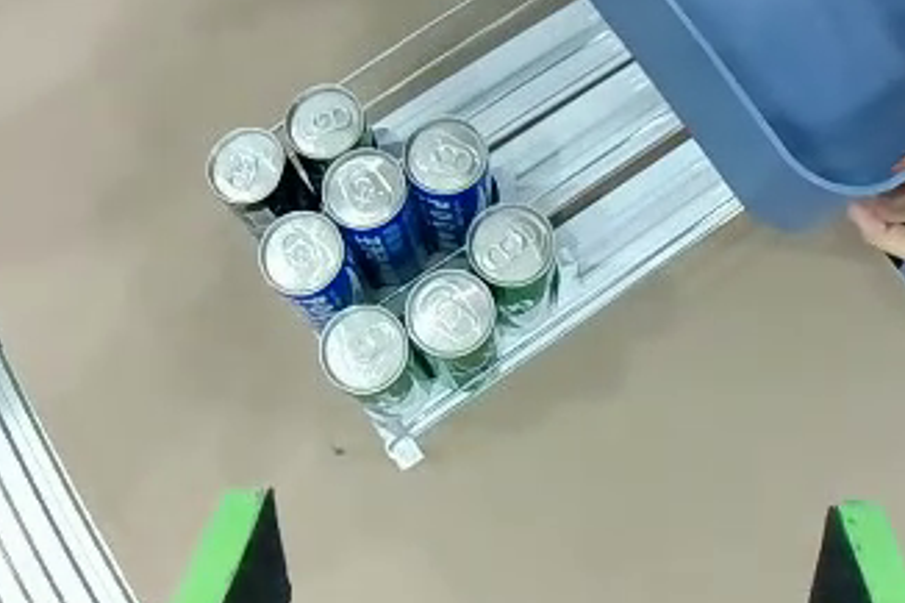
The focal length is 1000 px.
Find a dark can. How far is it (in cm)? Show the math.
Pixel: (445, 148)
Edges: (412, 190), (489, 178)
Span in pixels = √((489 - 412)² + (190 - 178)²) = 78 px
True span ≈ 4.6 cm
Depth = focal length × true span / span in pixels = 1000 × 4.6 / 78 = 59.0 cm
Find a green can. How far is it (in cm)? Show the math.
Pixel: (514, 257)
Edges: (470, 265), (556, 265)
Span in pixels = 556 - 470 = 86 px
True span ≈ 5.0 cm
Depth = focal length × true span / span in pixels = 1000 × 5.0 / 86 = 58.1 cm
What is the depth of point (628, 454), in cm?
68.0
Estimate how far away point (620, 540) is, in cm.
66.2
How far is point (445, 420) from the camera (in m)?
0.690
